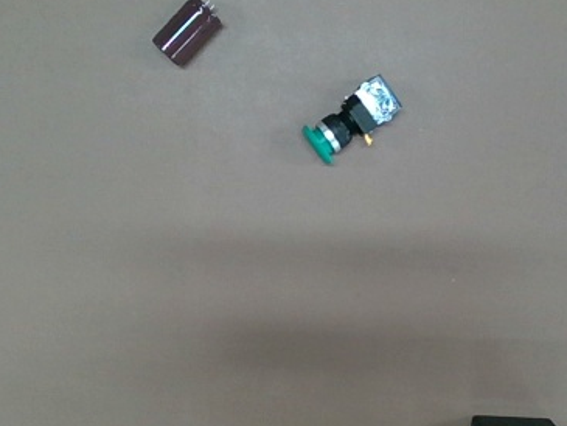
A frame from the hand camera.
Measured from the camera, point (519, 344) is 21.1 in away.
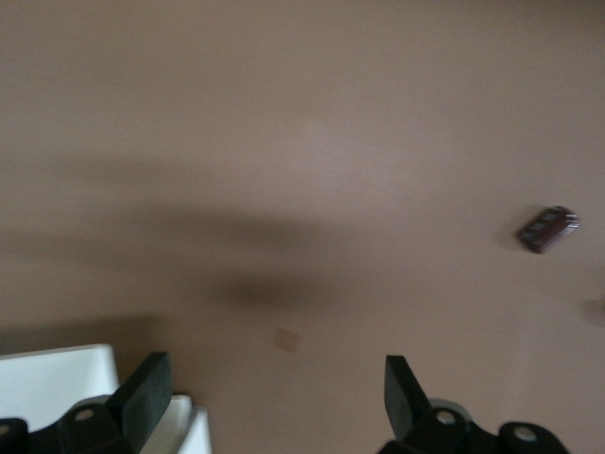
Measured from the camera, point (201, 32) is 15.5 in away.
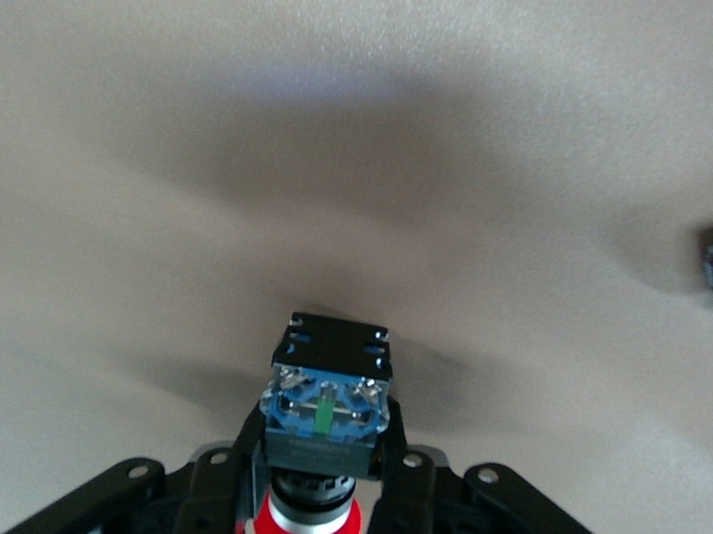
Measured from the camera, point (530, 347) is 5.6 in away.
